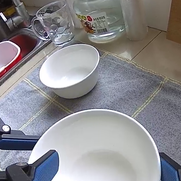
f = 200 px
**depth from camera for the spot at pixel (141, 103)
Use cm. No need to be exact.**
approximately 31 centimeters

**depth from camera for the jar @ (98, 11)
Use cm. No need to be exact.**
approximately 40 centimeters

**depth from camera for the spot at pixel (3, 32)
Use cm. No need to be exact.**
approximately 93 centimeters

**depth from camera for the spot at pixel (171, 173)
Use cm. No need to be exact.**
approximately 10 centimeters

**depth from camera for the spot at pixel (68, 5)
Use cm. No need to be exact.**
approximately 47 centimeters

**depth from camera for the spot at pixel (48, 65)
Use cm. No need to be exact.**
approximately 37 centimeters

